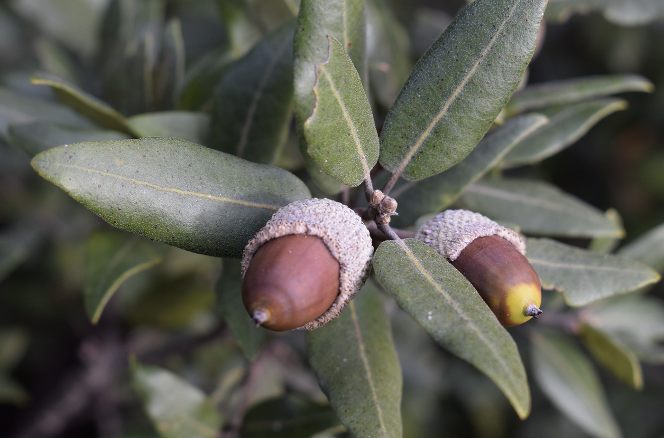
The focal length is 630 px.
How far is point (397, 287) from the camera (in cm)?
7.8
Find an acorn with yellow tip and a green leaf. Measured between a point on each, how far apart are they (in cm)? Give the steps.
Acorn with yellow tip: at (488, 261), depth ≈ 8.4 cm
Green leaf: at (173, 191), depth ≈ 8.3 cm
Gap in the image plane ≈ 4.3 cm
Depth gap = 8.4 - 8.3 = 0.1 cm
Straight-line distance = √(gap in the image plane² + depth gap²) = √(4.3² + 0.1²) = 4.3 cm
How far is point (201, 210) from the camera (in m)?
0.085
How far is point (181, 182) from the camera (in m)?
0.084
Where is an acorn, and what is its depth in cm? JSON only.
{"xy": [305, 264], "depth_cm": 7.9}
